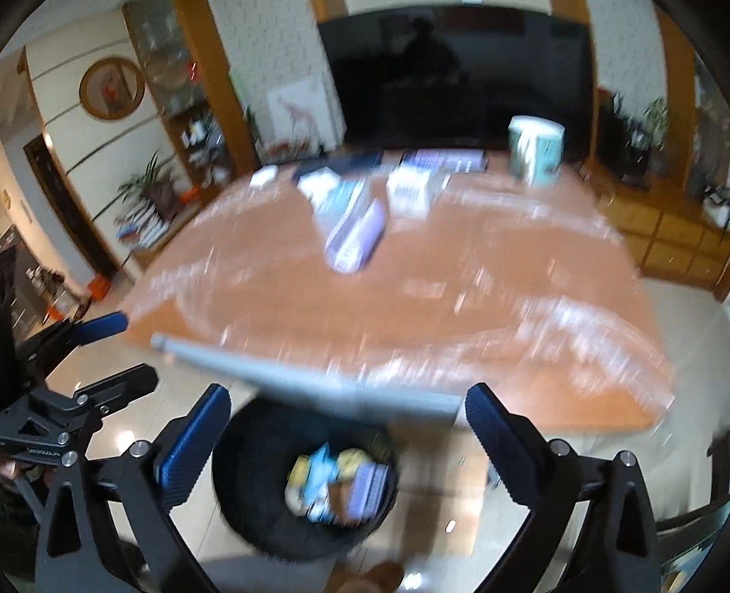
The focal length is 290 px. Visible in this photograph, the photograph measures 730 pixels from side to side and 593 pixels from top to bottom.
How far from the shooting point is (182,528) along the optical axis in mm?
689

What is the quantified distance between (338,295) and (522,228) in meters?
0.23

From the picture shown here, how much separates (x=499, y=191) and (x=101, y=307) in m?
3.42

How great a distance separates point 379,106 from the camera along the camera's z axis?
114.4 centimetres

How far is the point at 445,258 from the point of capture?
0.28 metres

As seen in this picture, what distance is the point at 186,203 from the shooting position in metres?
1.71

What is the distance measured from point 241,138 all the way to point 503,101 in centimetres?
159.9

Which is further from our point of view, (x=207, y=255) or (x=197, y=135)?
(x=197, y=135)

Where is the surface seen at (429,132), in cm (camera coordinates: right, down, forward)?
(31.2, -77.9, 119.4)

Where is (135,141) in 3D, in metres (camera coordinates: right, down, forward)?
(-1.546, -1.099, 1.309)

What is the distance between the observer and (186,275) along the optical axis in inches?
14.30

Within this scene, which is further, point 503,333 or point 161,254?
point 161,254

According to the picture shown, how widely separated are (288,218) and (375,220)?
0.17 m

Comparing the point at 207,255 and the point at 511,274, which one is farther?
the point at 207,255

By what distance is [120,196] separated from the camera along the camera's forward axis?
128.0 centimetres

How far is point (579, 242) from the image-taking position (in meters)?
0.27

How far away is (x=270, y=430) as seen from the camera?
0.39m

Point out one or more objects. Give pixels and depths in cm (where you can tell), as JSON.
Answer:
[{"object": "television", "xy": [458, 77], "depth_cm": 95.4}, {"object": "tube", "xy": [294, 383], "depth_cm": 19.3}, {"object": "teal roll", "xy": [536, 150], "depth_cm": 32.6}, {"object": "bin", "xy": [242, 500]}, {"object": "table", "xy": [458, 293], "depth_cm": 24.9}]
